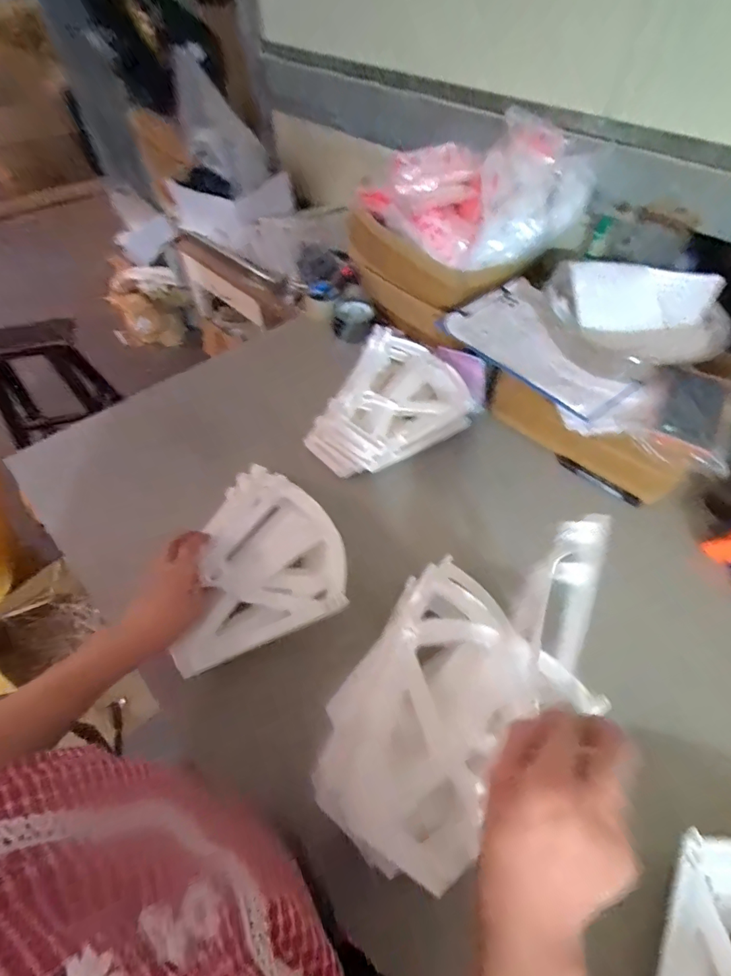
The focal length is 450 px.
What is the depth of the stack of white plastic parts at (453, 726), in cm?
48.0
